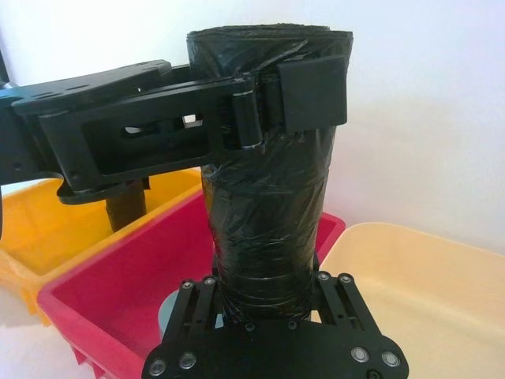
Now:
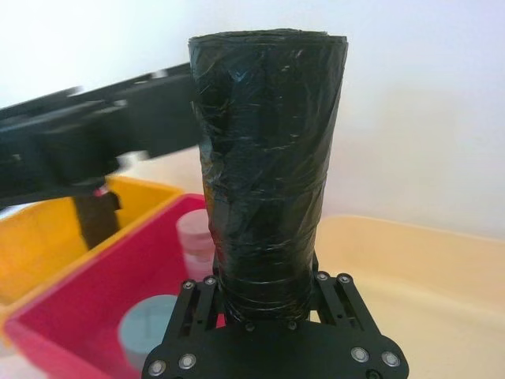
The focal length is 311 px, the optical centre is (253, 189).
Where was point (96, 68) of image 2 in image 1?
[135, 44]
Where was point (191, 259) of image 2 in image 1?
hidden
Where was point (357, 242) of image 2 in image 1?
[387, 252]
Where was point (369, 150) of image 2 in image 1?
[410, 160]
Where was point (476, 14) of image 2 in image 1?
out of view
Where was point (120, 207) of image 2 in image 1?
[149, 187]
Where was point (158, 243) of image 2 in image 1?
[183, 229]
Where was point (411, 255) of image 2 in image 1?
[442, 272]
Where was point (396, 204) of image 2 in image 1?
[430, 218]
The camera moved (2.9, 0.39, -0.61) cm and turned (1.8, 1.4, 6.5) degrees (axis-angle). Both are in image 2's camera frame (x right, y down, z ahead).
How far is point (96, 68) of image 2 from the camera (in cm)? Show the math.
Same point in image 1: (135, 44)
Lens distortion: small
Without the rotation = (135, 44) rotated by (-1.8, -1.4, -6.5) degrees = (113, 69)
Parallax in x = 113 - 96 = 17 px
Pixels from centre = 113 - 253 = -140 px
Depth = (focal length * move right - pixels from centre * move ahead) / parallax = (311 * 2.9 - (-140) * (-0.61)) / 17 = (901.9 - 85.4) / 17 = 816.5 / 17 = 48.0 cm
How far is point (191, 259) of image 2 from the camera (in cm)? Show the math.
Same point in image 1: hidden, so can't triangulate
Estimated depth ≈ 32.6 cm
